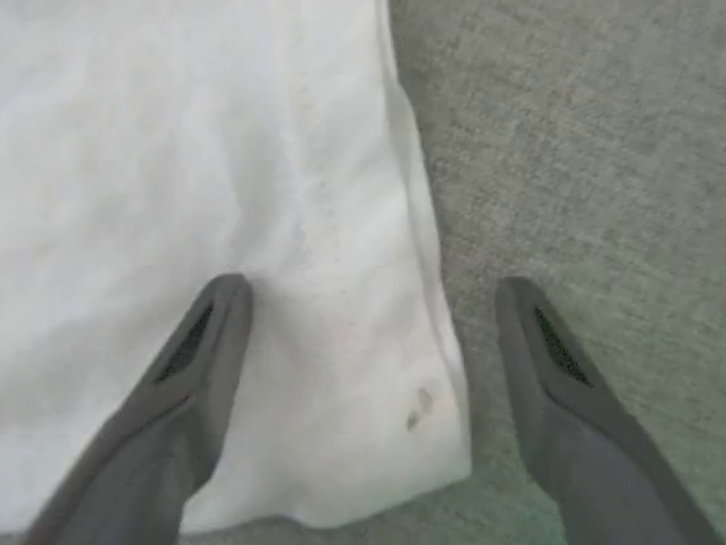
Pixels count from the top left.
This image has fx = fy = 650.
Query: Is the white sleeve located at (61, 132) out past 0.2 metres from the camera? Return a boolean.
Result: false
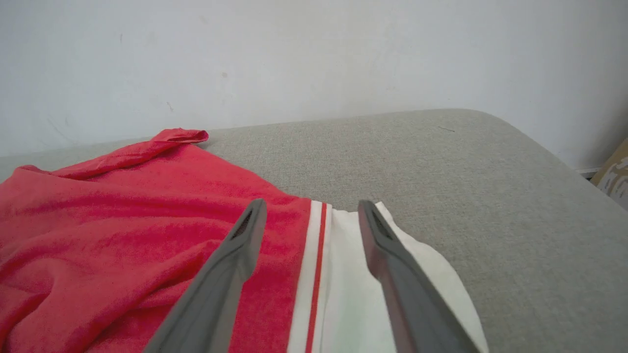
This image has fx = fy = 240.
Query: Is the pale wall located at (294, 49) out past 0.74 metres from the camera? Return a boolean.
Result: false
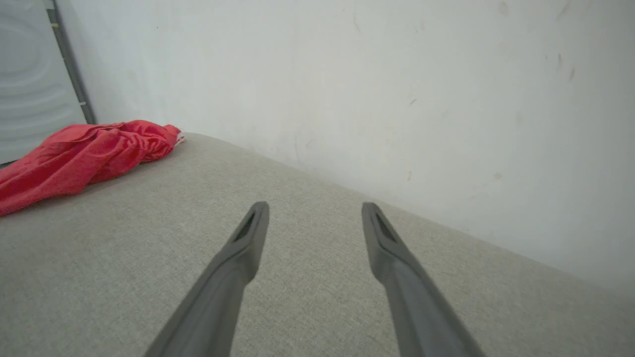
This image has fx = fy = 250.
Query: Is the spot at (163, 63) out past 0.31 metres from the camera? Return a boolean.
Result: true
